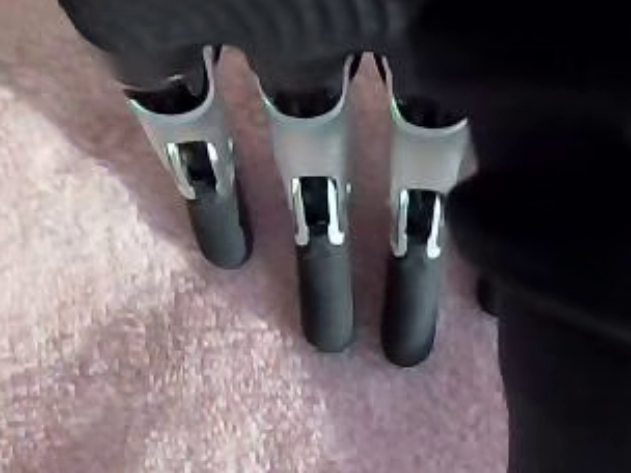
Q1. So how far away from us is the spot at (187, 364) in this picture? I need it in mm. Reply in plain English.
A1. The z-distance from the camera to the spot at (187, 364) is 187 millimeters.

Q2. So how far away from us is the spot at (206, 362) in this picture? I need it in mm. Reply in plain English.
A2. The z-distance from the camera to the spot at (206, 362) is 186 millimeters.

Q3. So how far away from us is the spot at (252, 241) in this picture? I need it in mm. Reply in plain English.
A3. The z-distance from the camera to the spot at (252, 241) is 185 millimeters.

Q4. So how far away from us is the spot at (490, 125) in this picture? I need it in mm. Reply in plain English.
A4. The z-distance from the camera to the spot at (490, 125) is 55 millimeters.

